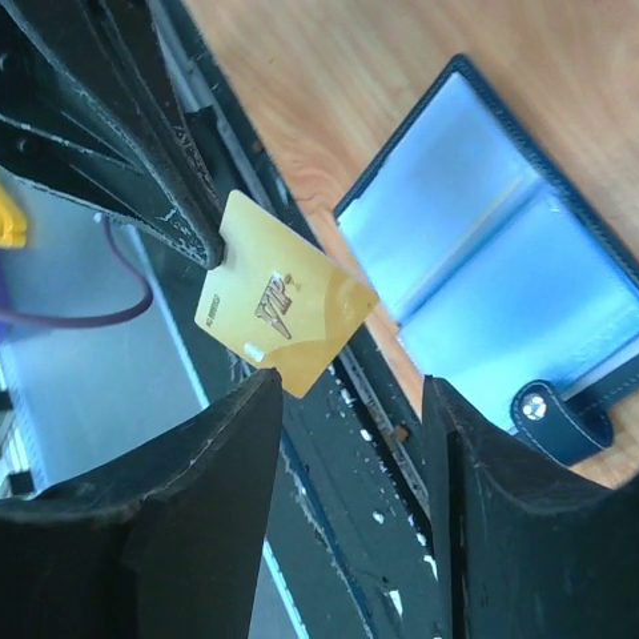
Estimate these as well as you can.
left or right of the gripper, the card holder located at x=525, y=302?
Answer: right
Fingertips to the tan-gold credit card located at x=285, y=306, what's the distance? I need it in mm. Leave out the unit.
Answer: 50
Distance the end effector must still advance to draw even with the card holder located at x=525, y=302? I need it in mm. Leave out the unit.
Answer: 68
